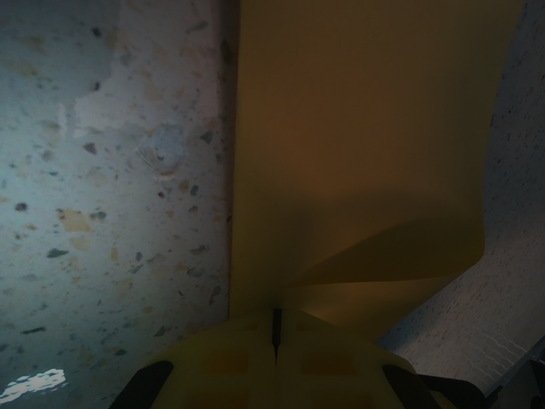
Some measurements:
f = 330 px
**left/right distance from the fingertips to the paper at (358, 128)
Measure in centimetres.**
2.0 centimeters to the right

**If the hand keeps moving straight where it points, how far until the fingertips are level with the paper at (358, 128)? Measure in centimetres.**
1.6 centimeters

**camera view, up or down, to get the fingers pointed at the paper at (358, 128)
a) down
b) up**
b)

